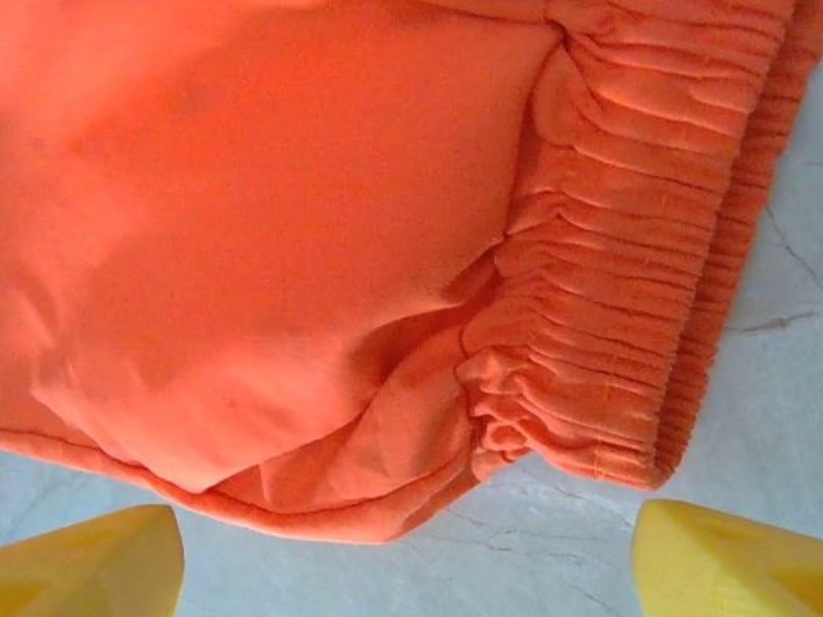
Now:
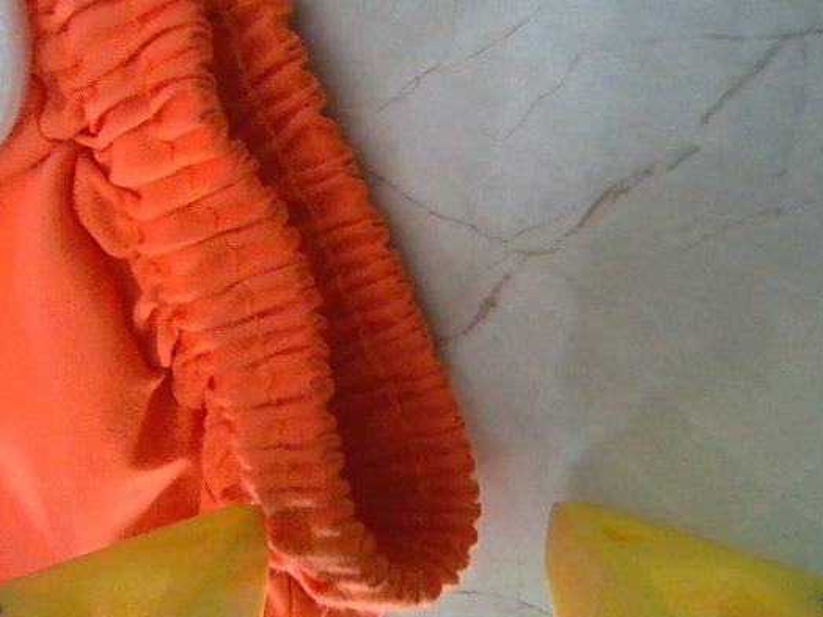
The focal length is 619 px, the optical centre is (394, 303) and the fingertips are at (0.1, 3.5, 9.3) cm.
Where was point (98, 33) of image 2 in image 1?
out of view
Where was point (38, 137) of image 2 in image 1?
[533, 7]
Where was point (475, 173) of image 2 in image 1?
out of view
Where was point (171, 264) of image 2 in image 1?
[604, 174]
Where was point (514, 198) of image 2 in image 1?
out of view
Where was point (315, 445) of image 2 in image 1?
[663, 355]
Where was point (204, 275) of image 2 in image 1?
[629, 197]
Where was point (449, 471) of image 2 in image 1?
[681, 413]
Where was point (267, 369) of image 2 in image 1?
[636, 286]
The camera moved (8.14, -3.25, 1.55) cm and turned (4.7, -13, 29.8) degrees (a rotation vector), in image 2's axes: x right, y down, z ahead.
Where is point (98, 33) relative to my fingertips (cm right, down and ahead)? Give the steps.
Same point in image 1: out of view, so can't triangulate
Estimated depth ≈ 8.3 cm
Right of the camera = (x - centre x) * depth / focal length = (98 - 394) * 8.3 / 619 = -4.0 cm
Down from the camera = (y - centre y) * depth / focal length = (33 - 303) * 8.3 / 619 = -3.6 cm
From the fingertips = (right, down, depth) - fingertips = (-4.0, -3.6, 8.3) - (0.1, 3.5, 9.3) = (-4.1, -7.1, -1.0) cm
If I closed now, would that point be between the fingertips? no
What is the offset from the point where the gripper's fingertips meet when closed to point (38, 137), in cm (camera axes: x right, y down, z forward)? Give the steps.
Same point in image 1: (533, 7)
Lens distortion: small
Without the rotation = (533, 7) rotated by (-4.7, 13, -29.8) degrees = (515, -13)
Parallax in x = 515 - 38 = 477 px
Pixels from centre = 515 - 394 = 121 px
Depth = (focal length * move right - pixels from centre * move ahead) / parallax = (619 * 8.14 - 121 * 1.55) / 477 = (5038.66 - 187.55) / 477 = 4851.11 / 477 = 10.2 cm
Right of the camera = (x - centre x) * depth / focal length = (38 - 394) * 10.2 / 619 = -5.9 cm
Down from the camera = (y - centre y) * depth / focal length = (137 - 303) * 10.2 / 619 = -2.7 cm
From the fingertips = (right, down, depth) - fingertips = (-5.9, -2.7, 10.2) - (0.1, 3.5, 9.3) = (-6.0, -6.2, 0.9) cm
If I closed now, would that point be between the fingertips? no
